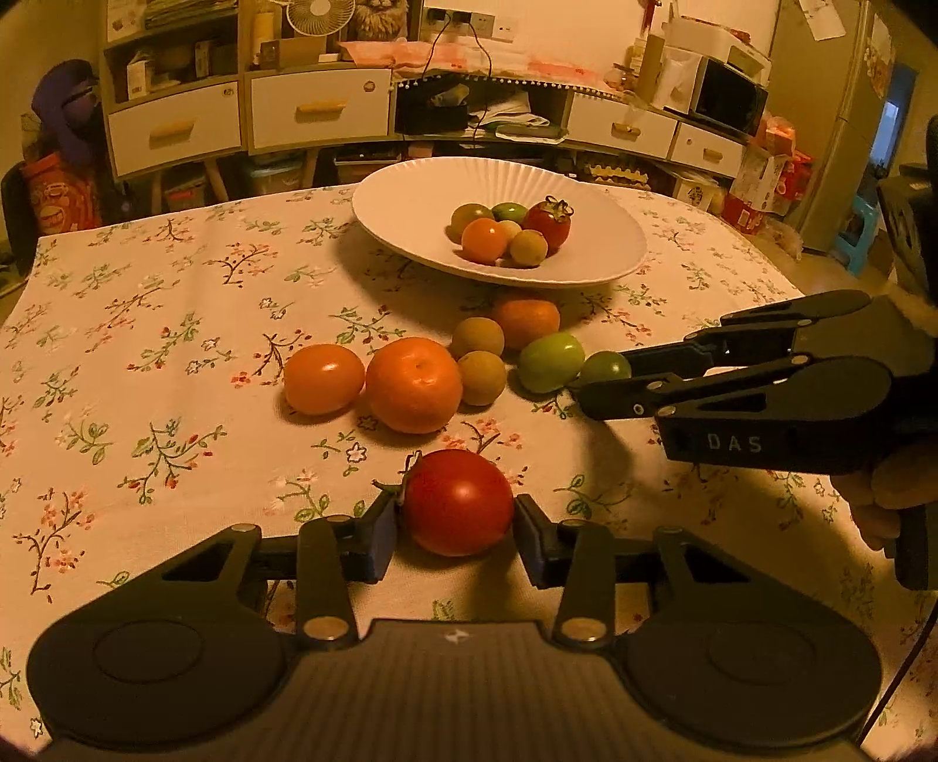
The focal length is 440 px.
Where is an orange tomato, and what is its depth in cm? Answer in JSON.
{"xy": [324, 378], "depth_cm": 15.7}
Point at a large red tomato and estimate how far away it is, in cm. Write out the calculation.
Location: (458, 500)
Edge pixels: (401, 503), (513, 503)
Size in the image = 513 - 401 = 112 px
Real size ≈ 3.2 cm
Distance = focal length × real size / size in the image = 440 × 3.2 / 112 = 12.6 cm
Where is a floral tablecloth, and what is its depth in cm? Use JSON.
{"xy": [175, 327], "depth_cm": 19.0}
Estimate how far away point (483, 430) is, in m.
0.171
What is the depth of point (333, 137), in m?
0.822
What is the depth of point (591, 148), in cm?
102.6
